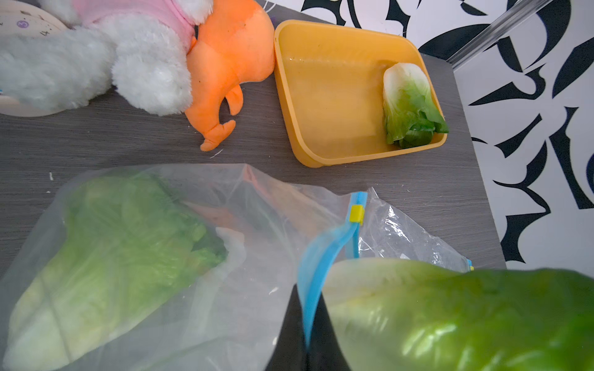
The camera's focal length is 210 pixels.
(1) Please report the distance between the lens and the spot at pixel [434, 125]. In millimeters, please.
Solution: 392mm.
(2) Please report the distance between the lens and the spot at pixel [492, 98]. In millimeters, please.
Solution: 591mm.
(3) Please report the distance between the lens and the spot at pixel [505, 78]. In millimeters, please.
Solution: 565mm.
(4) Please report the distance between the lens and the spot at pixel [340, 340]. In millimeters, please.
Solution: 108mm.
